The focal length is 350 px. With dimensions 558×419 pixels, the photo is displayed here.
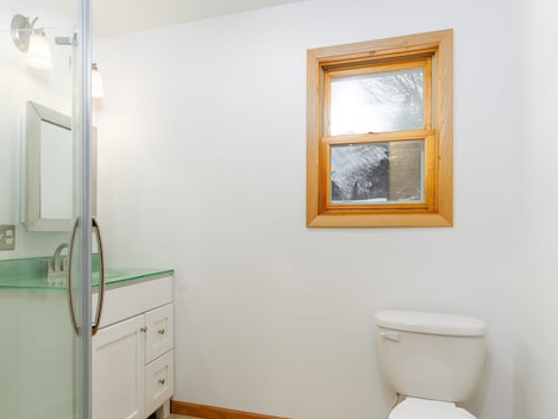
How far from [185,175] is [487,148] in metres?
1.60

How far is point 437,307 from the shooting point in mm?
1749

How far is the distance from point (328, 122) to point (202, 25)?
38.2 inches

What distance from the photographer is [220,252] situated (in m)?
2.03

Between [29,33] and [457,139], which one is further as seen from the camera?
[457,139]

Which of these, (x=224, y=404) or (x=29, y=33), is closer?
(x=29, y=33)

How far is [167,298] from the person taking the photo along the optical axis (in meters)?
1.99

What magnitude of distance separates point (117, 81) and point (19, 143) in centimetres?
122

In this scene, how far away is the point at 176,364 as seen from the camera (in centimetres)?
205

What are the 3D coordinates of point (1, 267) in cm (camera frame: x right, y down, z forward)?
(-99, 20, 115)

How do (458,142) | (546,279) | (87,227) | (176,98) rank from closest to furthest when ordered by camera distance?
(87,227), (546,279), (458,142), (176,98)

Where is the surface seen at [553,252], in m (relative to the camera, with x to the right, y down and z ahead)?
(1.00, 0.16, 1.34)

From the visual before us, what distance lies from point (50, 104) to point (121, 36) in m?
1.31

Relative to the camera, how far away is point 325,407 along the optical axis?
1.85 meters

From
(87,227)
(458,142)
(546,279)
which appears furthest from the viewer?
(458,142)

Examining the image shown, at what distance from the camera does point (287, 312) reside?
6.31 feet

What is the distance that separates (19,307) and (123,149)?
1.28 m

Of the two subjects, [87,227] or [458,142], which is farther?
[458,142]

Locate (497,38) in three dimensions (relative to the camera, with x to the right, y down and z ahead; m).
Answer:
(1.02, -0.80, 1.76)

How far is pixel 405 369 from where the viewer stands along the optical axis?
1.57m

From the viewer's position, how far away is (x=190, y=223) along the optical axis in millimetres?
2078

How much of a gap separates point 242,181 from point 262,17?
0.95m

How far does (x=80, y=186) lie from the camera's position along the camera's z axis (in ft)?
3.69
